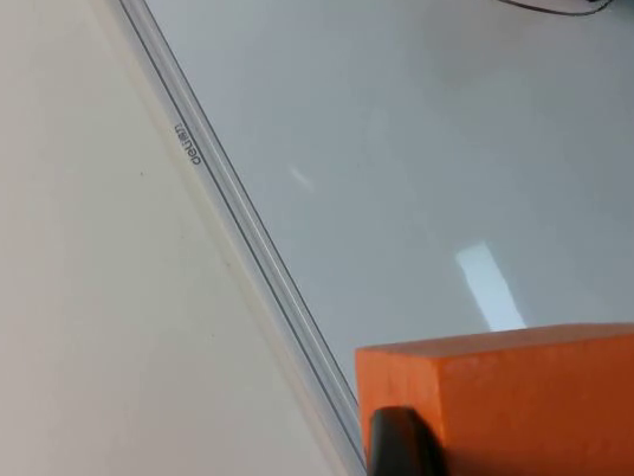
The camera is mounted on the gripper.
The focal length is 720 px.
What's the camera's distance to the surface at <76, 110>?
0.355 m.
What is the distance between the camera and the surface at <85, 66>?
0.362 m.
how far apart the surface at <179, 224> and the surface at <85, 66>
0.093 m.
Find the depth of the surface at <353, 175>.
0.356 m.
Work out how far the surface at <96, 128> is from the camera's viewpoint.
0.354 m.
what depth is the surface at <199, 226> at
0.345 m.
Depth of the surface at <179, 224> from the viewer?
0.345 m.
